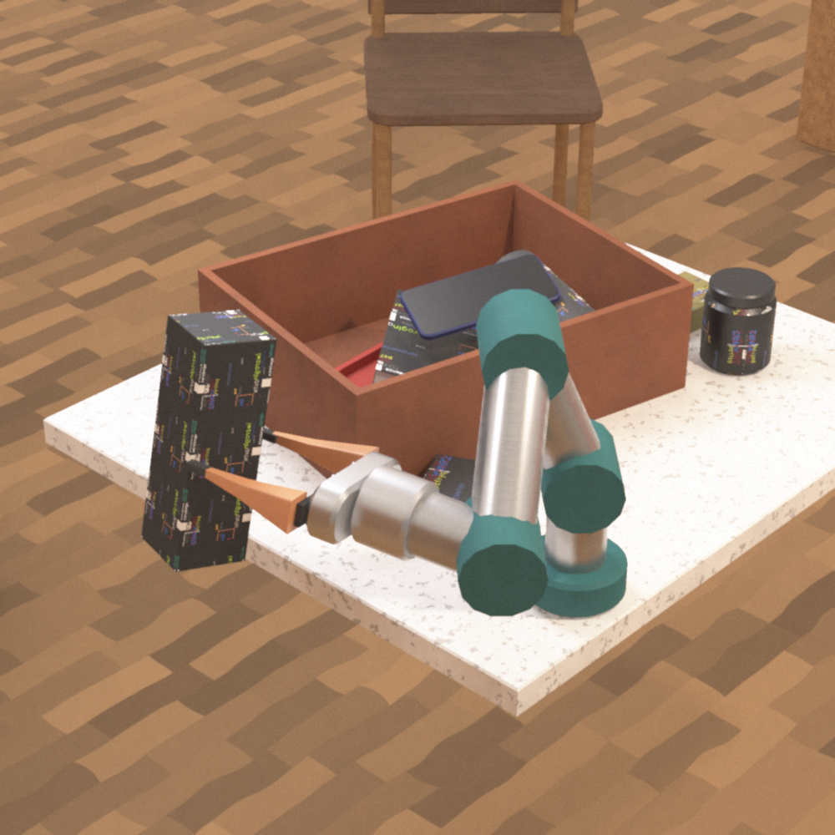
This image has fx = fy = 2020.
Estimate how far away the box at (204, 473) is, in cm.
170.1
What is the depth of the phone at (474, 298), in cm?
210.4
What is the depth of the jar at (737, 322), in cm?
209.4
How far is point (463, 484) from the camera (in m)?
1.869
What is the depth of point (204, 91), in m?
4.998
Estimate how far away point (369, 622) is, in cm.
176.5
